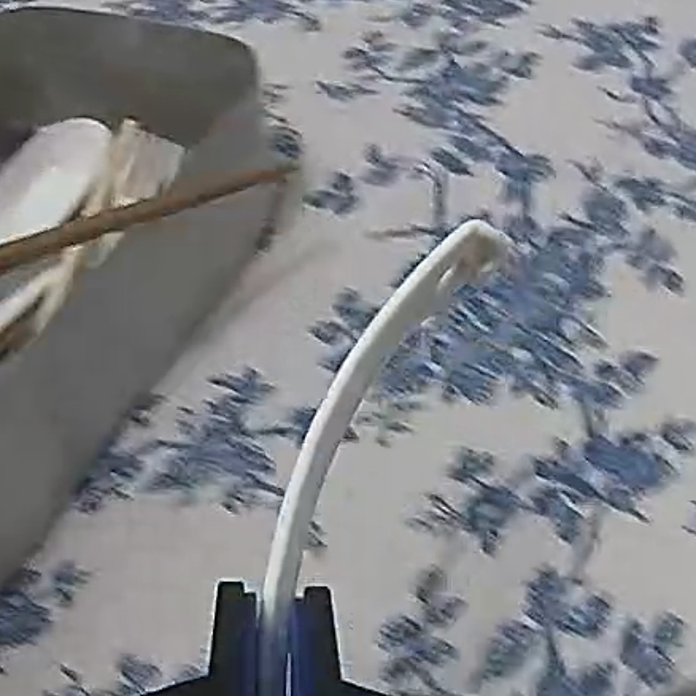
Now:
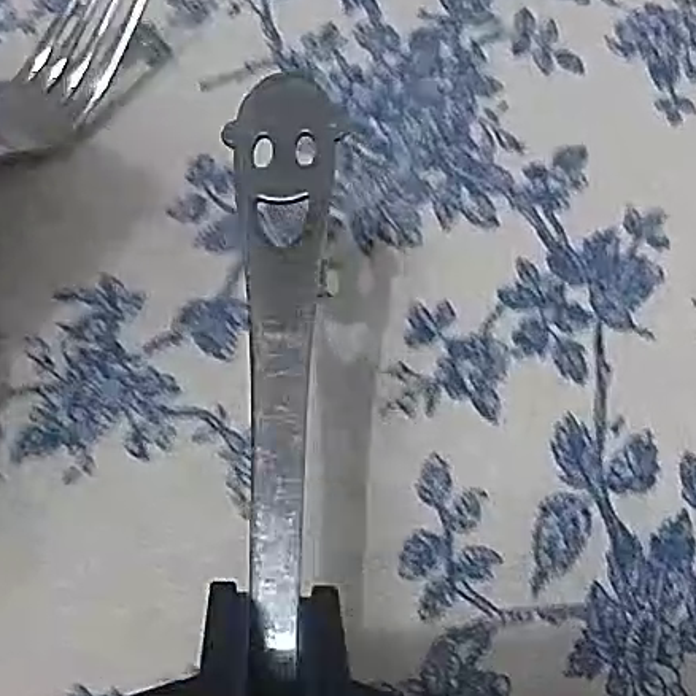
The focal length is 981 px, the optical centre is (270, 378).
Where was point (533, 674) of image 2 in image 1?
out of view
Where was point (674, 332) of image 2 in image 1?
out of view
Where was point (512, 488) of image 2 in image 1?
out of view
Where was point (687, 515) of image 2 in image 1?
out of view
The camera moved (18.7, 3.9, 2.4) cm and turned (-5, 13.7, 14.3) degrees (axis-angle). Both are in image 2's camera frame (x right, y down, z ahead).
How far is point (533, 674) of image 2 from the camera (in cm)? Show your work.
Match in image 1: out of view, so can't triangulate
Depth: about 15.6 cm
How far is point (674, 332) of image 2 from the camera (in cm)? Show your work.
Match in image 1: out of view, so can't triangulate
Depth: about 19.1 cm
